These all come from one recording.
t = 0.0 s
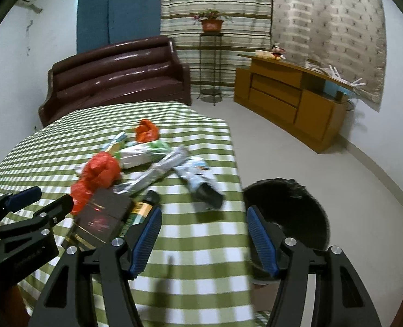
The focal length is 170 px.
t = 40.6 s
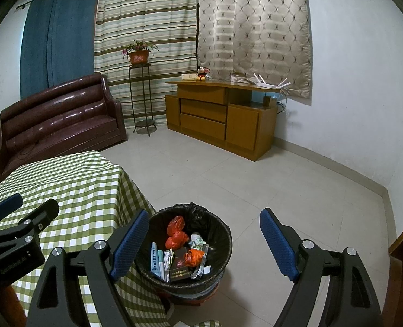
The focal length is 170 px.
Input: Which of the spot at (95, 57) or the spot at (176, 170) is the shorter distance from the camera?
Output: I'd say the spot at (176, 170).
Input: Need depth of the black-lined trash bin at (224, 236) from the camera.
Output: The depth is 0.351 m.
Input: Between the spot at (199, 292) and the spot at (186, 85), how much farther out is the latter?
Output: My estimate is 1.283 m.
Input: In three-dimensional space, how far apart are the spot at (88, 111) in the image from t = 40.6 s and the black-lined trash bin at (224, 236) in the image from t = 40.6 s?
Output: Close to 2.135 m.
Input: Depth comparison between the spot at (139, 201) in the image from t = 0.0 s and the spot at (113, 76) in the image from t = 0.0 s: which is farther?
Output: The spot at (113, 76) in the image from t = 0.0 s is farther.
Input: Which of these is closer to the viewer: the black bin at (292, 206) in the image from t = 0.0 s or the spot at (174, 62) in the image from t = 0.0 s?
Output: That would be the black bin at (292, 206) in the image from t = 0.0 s.
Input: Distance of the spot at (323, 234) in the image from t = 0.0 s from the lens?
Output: 0.225 m.
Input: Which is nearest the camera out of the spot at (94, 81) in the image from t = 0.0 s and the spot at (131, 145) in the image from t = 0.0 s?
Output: The spot at (131, 145) in the image from t = 0.0 s is closest.
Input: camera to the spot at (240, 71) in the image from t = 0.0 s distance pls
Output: That's 1.659 m.
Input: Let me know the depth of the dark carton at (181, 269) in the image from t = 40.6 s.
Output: Depth: 0.324 m.
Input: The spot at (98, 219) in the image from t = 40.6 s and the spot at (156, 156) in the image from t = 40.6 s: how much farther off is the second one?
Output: My estimate is 1.329 m.
